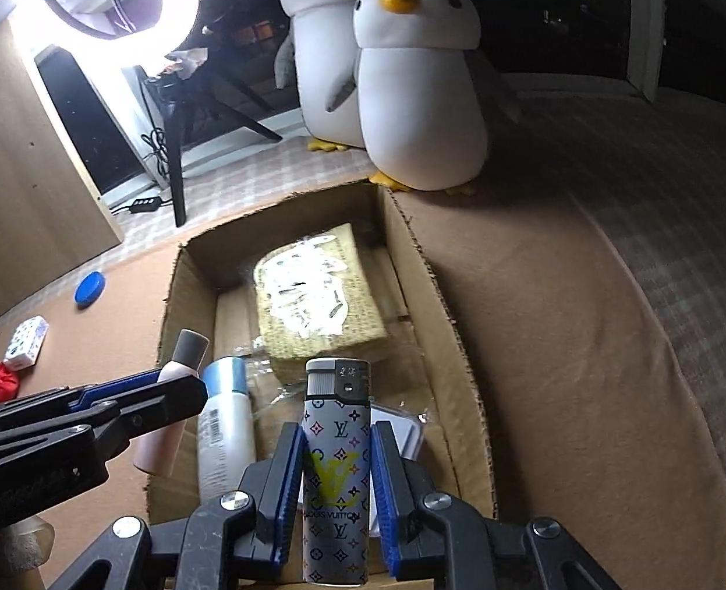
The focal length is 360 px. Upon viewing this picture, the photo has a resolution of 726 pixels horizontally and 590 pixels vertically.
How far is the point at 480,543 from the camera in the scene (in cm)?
5.8

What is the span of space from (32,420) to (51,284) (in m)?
0.496

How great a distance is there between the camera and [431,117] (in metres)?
0.263

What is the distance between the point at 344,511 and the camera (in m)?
0.101

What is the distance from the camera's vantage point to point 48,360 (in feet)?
1.049

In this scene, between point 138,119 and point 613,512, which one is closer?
point 613,512

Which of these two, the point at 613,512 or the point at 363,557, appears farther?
the point at 613,512

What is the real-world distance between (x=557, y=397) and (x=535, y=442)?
34 millimetres

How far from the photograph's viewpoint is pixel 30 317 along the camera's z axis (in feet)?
1.280

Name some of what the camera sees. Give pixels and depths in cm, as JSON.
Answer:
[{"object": "lighter", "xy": [337, 478], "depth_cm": 10.6}]

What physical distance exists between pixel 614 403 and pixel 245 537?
234 mm

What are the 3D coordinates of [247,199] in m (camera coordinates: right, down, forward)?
(-0.135, -0.117, 0.406)

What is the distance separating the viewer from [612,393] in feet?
0.639

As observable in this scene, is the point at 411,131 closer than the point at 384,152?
Yes

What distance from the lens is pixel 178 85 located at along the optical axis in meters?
0.339

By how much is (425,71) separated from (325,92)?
158 mm

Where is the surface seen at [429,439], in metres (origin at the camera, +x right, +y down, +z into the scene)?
(0.041, 0.085, 0.200)

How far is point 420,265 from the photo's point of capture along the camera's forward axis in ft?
0.697
